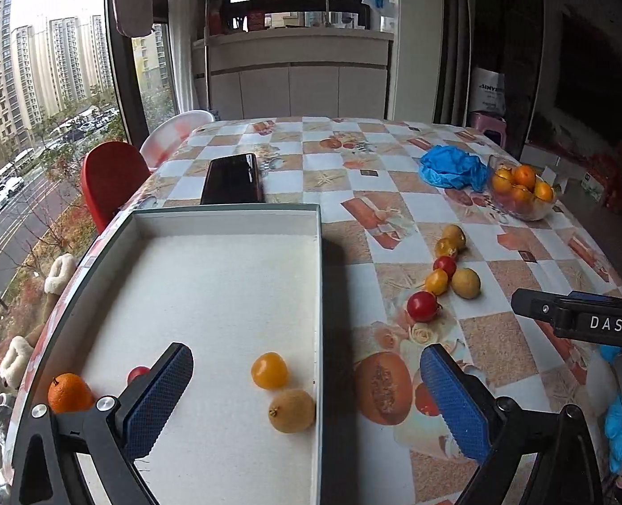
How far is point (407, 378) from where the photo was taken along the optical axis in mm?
167

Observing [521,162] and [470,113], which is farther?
[521,162]

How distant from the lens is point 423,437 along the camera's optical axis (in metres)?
0.134

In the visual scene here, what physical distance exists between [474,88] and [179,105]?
181.9 centimetres

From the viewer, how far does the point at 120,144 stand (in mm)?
780

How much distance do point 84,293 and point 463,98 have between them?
184.5cm

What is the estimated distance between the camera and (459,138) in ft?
1.856

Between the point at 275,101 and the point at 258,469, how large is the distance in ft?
5.600

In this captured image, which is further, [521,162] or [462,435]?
[521,162]

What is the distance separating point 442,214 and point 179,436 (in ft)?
1.138

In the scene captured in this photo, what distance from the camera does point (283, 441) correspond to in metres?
0.134

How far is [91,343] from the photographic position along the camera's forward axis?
17.2cm

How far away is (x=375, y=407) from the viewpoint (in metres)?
0.153

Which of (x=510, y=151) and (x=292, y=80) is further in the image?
(x=510, y=151)

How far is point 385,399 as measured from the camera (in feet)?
0.515

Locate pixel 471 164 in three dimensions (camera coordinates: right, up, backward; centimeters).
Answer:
(24.7, 13.9, -35.9)

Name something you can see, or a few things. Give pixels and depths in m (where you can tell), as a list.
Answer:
- brown fruit (292, 410): 0.129 m
- tray (315, 273)
- yellow tomato (269, 370): 0.150 m
- red tomato (137, 374)
- dark phone (234, 179): 0.362 m
- orange (69, 392)

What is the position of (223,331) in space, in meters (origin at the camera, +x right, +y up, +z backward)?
(-0.066, -0.059, -0.192)
